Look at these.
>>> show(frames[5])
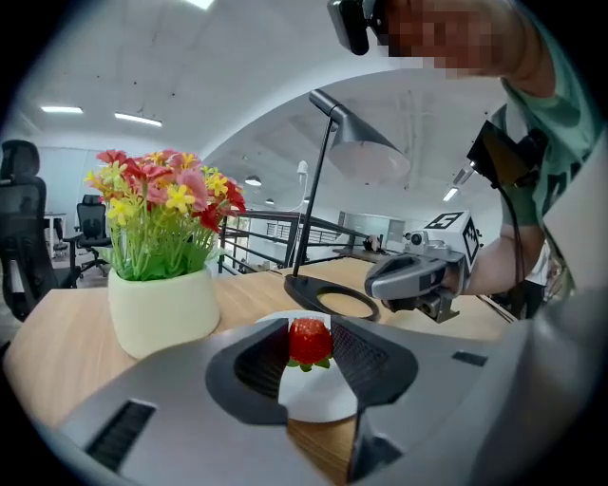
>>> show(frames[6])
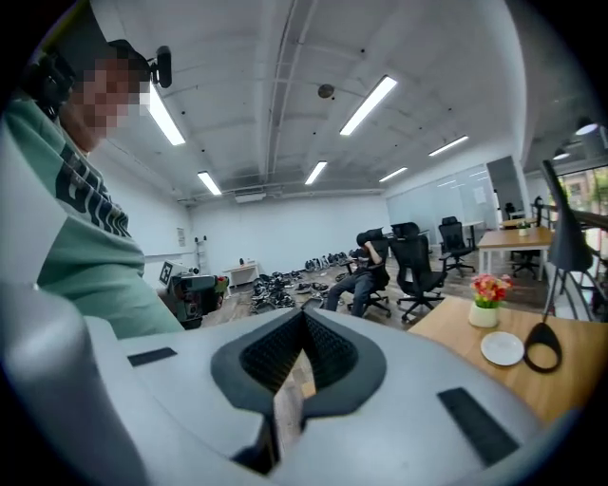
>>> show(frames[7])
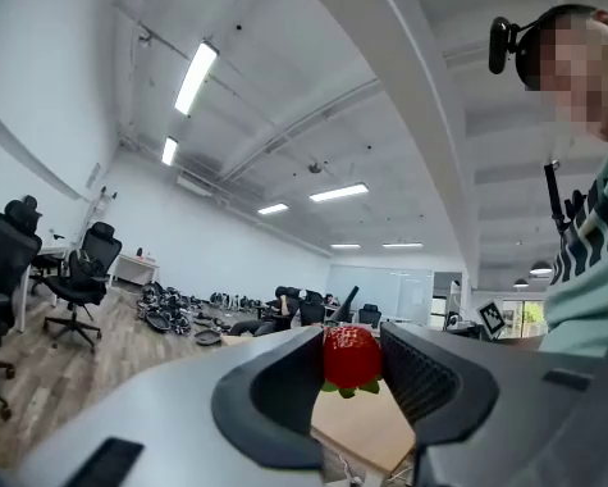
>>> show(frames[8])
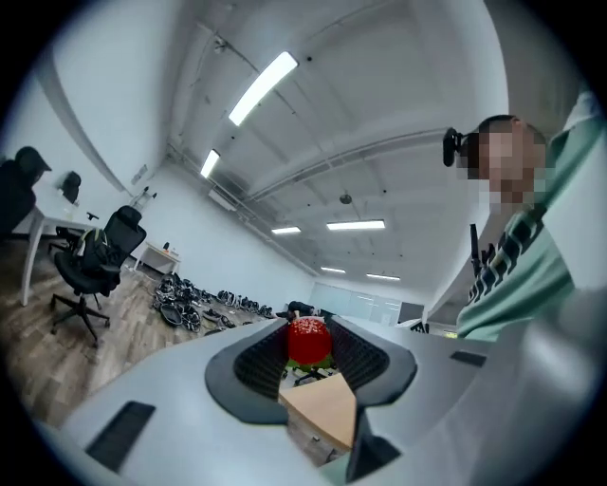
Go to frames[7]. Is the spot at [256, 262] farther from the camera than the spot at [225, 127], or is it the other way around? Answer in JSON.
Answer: {"estimate": "spot at [256, 262]"}
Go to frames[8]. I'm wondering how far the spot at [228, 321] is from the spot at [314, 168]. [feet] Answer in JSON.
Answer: {"estimate_ft": 11.9}
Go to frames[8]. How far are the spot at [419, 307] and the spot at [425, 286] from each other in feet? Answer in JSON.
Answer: {"estimate_ft": 2.7}
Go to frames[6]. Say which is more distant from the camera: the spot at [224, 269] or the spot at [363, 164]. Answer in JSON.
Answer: {"estimate": "spot at [363, 164]"}
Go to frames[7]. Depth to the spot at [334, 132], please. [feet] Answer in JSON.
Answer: {"estimate_ft": 9.2}
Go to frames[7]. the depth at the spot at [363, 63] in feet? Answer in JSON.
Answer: {"estimate_ft": 4.9}
